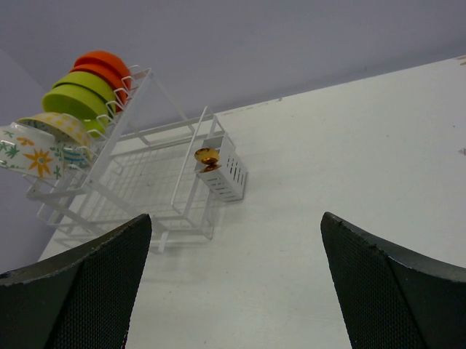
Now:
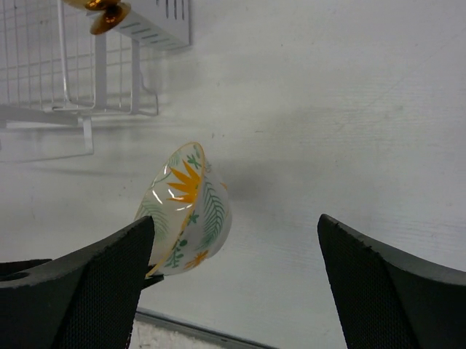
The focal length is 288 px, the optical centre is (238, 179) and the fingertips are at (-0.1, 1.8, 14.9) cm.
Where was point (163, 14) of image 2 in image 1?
[232, 178]
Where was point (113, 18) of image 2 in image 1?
[211, 168]
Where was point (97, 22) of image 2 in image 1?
[203, 169]
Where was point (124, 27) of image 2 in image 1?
[209, 180]
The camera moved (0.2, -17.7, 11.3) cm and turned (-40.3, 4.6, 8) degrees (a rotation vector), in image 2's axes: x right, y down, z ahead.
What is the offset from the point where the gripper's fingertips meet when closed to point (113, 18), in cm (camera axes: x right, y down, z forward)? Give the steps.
Match in image 1: (211, 168)
Lens distortion: small
Corrected for the turn = (211, 168) rotated by (40.3, -4.6, -8) degrees = (153, -78)
Shift in y = -78 − 18 = -96 px
Pixels from centre = -78 − 179 = -257 px
Depth = (focal length × move down − pixels from centre × move ahead) ÷ shift = (288 × (-17.7) − (-257) × 11.3) ÷ (-96) = (-5097.6 − (-2904.1)) ÷ (-96) = -2193.5 ÷ (-96) = 22.8 cm
Right of the camera ≈ -10.2 cm
Down from the camera ≈ -12.9 cm
From the fingertips = (right, down, depth) − fingertips = (-10.2, -12.9, 22.8) − (-0.1, 1.8, 14.9) = (-10.1, -14.7, 7.9) cm
Between the fingers? no
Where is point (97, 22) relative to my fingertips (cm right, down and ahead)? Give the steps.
Match in image 1: (203, 169)
Lens distortion: small
Corrected for the turn = (203, 169) rotated by (40.3, -4.6, -8) degrees = (142, -74)
Shift in y = -74 − 22 = -96 px
Pixels from centre = -74 − 179 = -253 px
Depth = (focal length × move down − pixels from centre × move ahead) ÷ shift = (288 × (-17.7) − (-253) × 11.3) ÷ (-96) = (-5097.6 − (-2858.9)) ÷ (-96) = -2238.7 ÷ (-96) = 23.3 cm
Right of the camera ≈ -11.6 cm
Down from the camera ≈ -12.9 cm
From the fingertips = (right, down, depth) − fingertips = (-11.6, -12.9, 23.3) − (-0.1, 1.8, 14.9) = (-11.5, -14.7, 8.4) cm
Between the fingers? no
